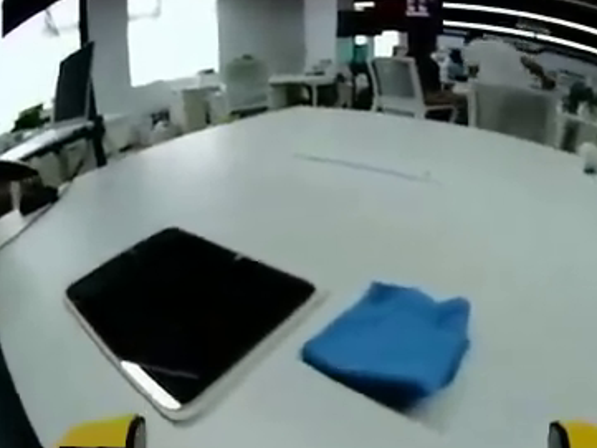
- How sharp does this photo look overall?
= Soft and somewhat blurry
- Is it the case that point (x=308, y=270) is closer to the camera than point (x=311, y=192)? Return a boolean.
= true
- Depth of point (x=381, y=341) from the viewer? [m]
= 0.217
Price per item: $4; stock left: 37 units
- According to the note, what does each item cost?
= $4
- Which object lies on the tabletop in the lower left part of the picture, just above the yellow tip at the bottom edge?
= It is a flat, tablet-like device with a glossy black face and a pale rim.
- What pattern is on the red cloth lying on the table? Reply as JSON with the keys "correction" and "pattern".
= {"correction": "The cloth is blue, not red.", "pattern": "none visible, it looks plain"}
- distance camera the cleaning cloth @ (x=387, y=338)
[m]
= 0.218
